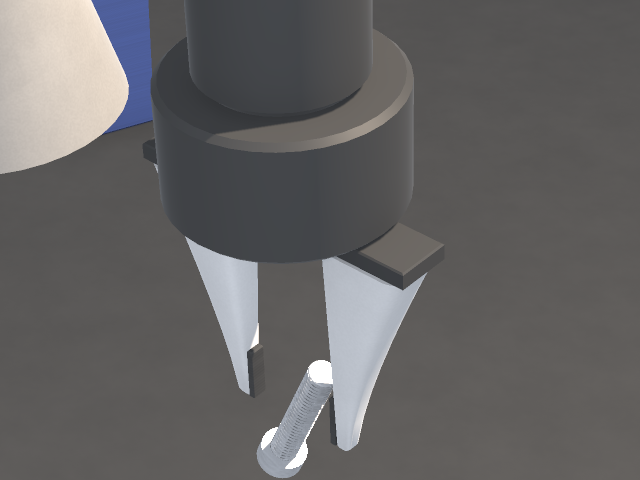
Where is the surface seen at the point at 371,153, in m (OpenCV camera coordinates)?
(0.014, -0.023, 0.493)

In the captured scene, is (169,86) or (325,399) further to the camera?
(325,399)

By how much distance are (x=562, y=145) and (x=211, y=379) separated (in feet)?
1.97

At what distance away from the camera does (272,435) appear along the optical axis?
60.2cm

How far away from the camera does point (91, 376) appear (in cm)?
180.0

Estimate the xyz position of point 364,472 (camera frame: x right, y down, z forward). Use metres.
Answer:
(0.040, 0.211, 1.681)

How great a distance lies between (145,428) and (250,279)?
1.18 meters

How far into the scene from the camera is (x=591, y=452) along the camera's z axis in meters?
1.71

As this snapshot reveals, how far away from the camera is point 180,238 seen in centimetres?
200.8

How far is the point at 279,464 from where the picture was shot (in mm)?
596

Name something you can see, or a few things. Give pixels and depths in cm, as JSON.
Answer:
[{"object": "bolt", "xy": [296, 424], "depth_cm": 58.1}]

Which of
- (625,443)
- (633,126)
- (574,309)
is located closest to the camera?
(625,443)

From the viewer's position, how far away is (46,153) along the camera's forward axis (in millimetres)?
569

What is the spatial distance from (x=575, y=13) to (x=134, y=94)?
646 mm

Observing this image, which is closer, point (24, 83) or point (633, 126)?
point (24, 83)

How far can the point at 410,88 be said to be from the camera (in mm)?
504

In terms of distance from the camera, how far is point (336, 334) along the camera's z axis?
538 millimetres

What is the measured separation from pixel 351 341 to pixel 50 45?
0.13 m
